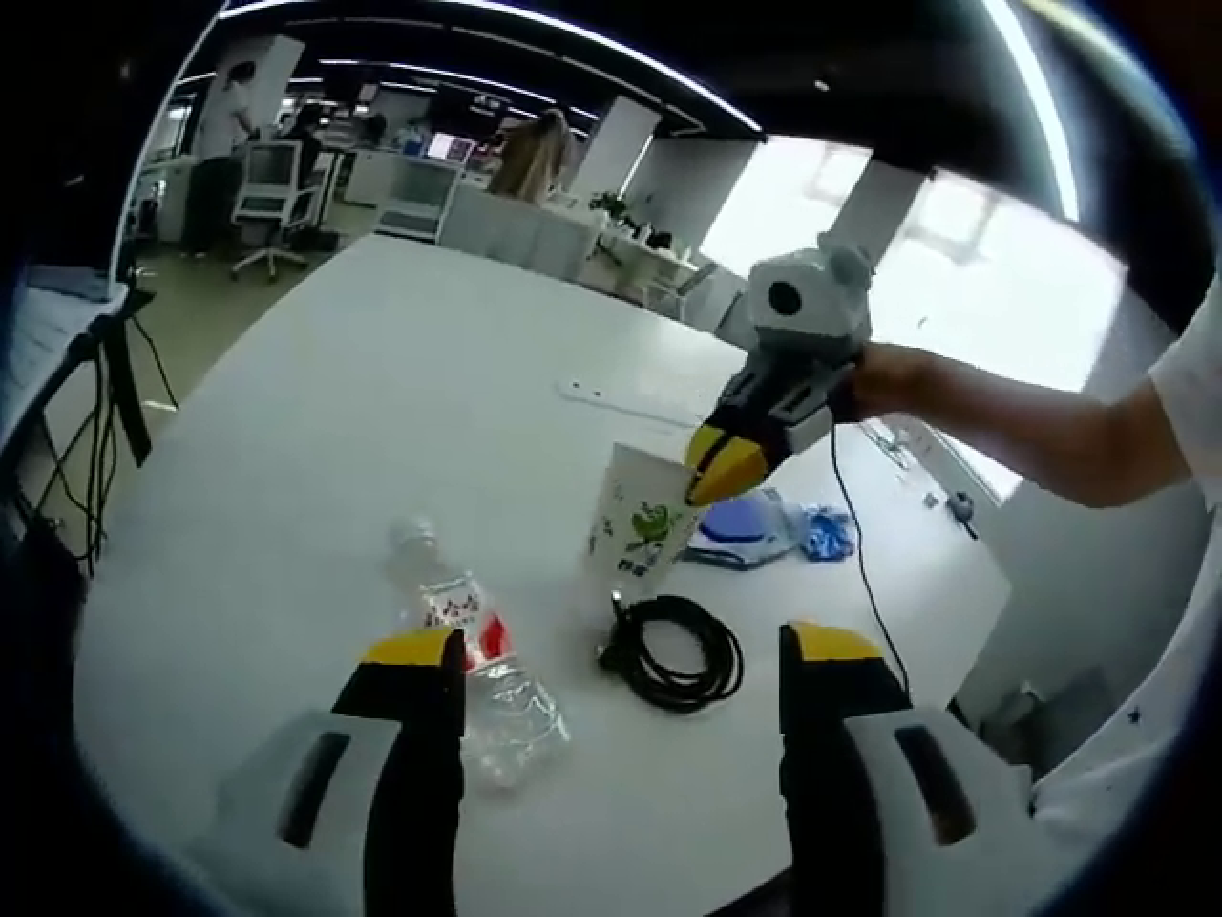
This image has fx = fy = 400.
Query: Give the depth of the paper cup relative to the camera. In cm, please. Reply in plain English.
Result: The paper cup sits about 23.5 centimetres away.
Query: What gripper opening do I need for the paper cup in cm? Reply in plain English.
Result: That'd be about 5.7 centimetres.
